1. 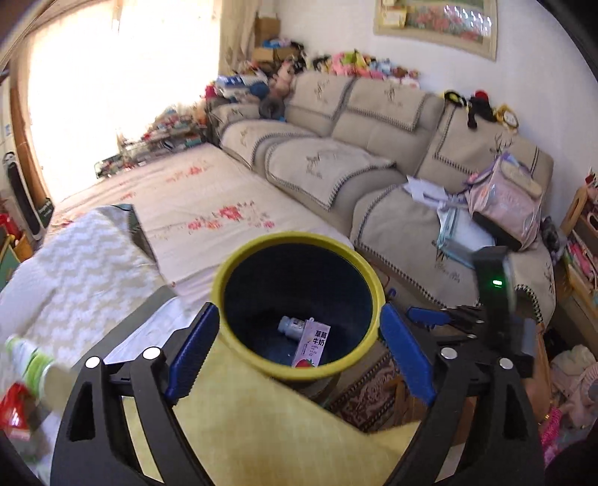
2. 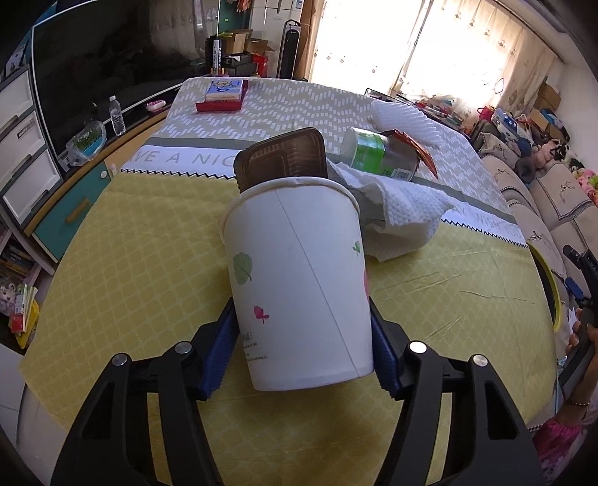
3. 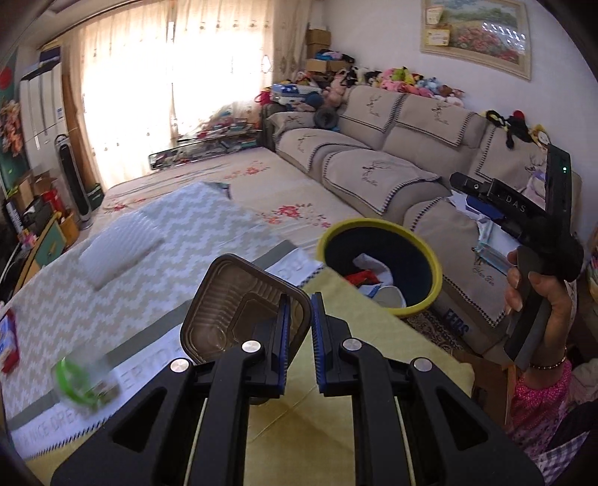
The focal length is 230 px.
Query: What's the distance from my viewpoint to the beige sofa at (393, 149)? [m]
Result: 1.58
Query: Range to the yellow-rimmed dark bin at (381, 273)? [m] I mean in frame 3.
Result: 0.47
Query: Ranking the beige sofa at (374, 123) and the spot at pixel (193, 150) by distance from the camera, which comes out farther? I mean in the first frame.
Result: spot at pixel (193, 150)
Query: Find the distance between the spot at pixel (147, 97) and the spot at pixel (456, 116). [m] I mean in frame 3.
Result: 2.88
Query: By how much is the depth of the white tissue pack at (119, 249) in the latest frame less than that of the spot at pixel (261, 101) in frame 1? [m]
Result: 1.59
